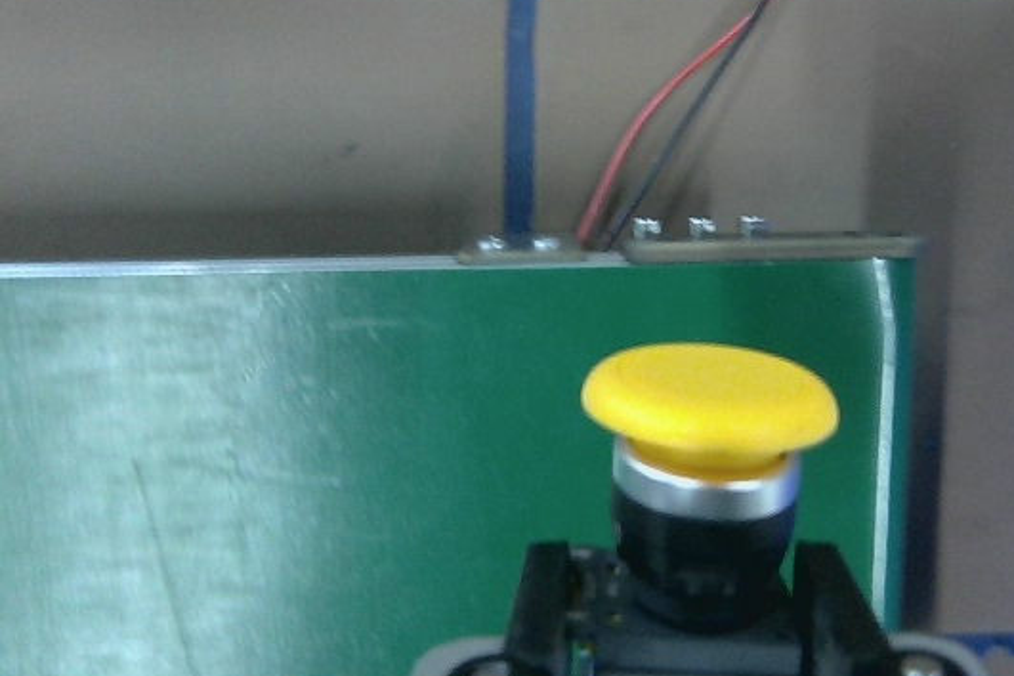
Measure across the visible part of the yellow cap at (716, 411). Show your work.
True size ≈ 4.3 cm
Edges: (587, 411), (837, 411)
Size in pixels = 837 - 587 = 250 px
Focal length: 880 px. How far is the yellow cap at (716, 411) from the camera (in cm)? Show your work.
Depth = focal length * true size / size in pixels = 880 * 4.3 / 250 = 15.1 cm
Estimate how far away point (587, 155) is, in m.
0.298
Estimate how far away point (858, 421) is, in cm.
24.5
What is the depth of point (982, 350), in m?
0.315
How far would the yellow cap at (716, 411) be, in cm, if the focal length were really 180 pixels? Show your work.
Depth = focal length * true size / size in pixels = 180 * 4.3 / 250 = 3.1 cm
